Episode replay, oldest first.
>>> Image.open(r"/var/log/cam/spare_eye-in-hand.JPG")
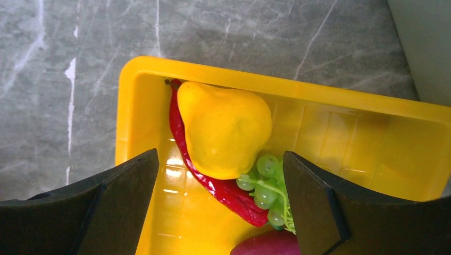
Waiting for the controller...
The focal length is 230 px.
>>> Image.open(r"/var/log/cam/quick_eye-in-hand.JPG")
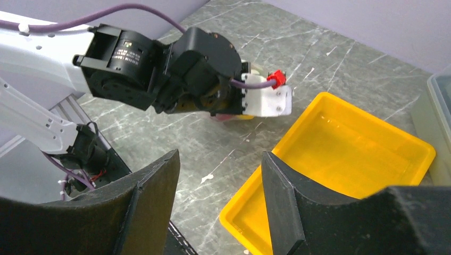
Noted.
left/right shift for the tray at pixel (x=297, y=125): 0.15m right
